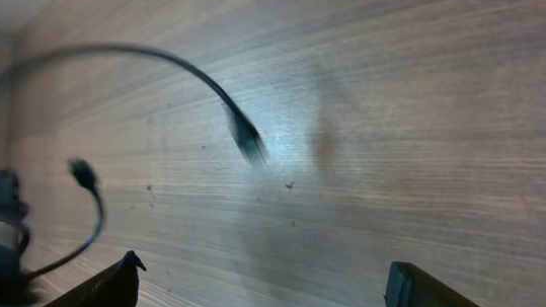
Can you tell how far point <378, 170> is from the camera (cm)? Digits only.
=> 25.9
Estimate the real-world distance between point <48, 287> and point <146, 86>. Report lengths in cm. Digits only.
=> 47.3
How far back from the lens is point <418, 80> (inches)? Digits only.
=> 9.6
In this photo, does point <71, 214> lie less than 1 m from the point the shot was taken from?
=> yes
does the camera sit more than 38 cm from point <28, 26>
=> yes
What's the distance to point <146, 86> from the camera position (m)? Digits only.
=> 0.456
